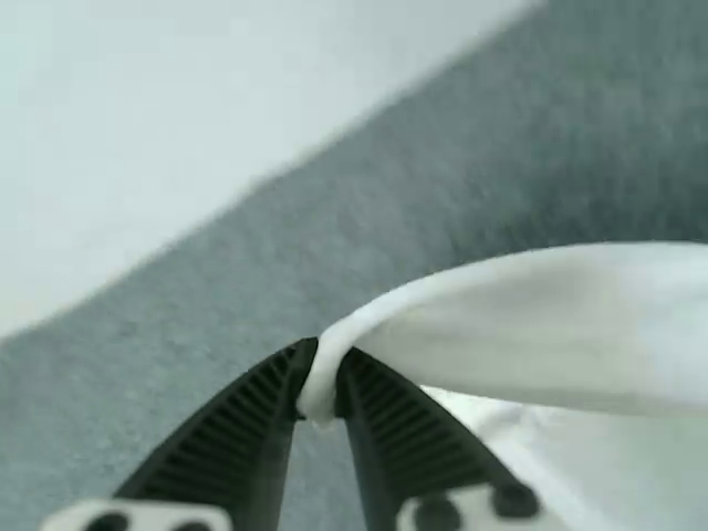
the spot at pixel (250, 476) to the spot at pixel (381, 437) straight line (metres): 0.025
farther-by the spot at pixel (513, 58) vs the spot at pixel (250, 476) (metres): 0.300
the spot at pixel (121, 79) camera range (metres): 0.347
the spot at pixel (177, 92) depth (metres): 0.368
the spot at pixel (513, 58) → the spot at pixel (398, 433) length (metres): 0.367
